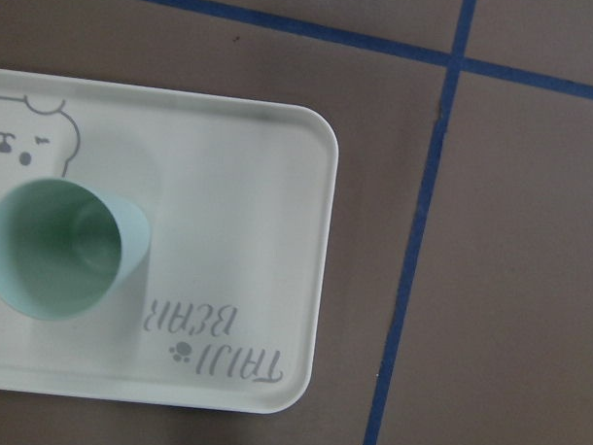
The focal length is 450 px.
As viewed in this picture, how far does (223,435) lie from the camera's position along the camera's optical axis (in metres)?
0.34

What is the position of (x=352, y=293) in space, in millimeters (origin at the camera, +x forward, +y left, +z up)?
(337, -42, -54)

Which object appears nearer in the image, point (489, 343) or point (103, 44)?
point (103, 44)

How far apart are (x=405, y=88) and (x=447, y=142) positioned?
0.05m

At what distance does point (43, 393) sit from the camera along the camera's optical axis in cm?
33.3

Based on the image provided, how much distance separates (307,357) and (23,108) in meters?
0.27

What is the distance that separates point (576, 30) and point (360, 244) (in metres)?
0.23

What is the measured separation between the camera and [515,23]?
327 millimetres

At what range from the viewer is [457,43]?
32.7 centimetres

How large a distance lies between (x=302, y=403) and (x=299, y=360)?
0.03 m

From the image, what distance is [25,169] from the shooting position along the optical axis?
1.052 feet

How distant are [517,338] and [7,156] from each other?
1.311 feet

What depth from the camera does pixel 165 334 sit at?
33.2 centimetres

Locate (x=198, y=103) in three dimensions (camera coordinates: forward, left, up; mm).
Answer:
(320, 69, 85)

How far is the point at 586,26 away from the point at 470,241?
18.3 cm

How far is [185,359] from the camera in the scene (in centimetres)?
33.4

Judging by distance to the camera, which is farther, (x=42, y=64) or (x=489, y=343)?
(x=489, y=343)

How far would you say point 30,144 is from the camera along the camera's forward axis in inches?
12.58

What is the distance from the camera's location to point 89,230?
32.4cm

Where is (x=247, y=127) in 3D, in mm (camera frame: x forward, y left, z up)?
(324, 35, 68)

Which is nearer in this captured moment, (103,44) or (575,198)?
(103,44)
